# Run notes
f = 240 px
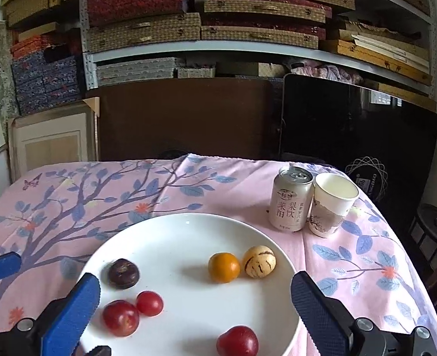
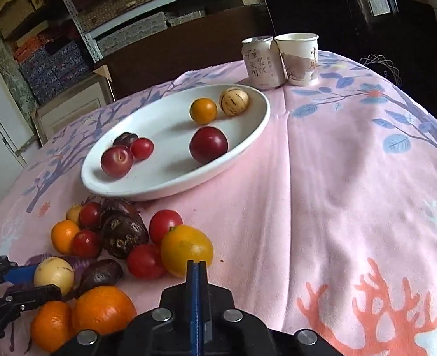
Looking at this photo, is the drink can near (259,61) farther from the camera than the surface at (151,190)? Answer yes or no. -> Yes
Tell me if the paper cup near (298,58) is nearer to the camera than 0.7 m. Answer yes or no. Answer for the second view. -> Yes
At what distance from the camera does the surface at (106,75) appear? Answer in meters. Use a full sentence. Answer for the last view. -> The range from the camera to the surface at (106,75) is 1.096 m.
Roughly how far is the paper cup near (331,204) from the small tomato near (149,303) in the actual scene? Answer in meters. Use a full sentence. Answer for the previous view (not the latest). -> distance from the paper cup near (331,204) to the small tomato near (149,303) is roughly 0.274 m
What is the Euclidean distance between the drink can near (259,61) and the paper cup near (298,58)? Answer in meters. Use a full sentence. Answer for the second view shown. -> The Euclidean distance from the drink can near (259,61) to the paper cup near (298,58) measures 0.065 m.
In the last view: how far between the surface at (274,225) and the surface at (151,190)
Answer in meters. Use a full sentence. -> The direct distance between the surface at (274,225) and the surface at (151,190) works out to 0.107 m.
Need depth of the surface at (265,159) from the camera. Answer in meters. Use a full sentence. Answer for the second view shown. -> From the look of it, the surface at (265,159) is 0.249 m from the camera.
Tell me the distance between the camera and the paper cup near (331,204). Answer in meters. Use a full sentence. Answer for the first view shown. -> From the lens, the paper cup near (331,204) is about 0.319 m away.
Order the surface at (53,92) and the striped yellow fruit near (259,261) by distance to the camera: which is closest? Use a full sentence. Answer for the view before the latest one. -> For the surface at (53,92) versus the striped yellow fruit near (259,261), closer to the camera is the striped yellow fruit near (259,261).
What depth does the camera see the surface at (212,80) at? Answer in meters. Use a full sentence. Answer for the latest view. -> Measured from the camera, the surface at (212,80) is 0.510 m away.
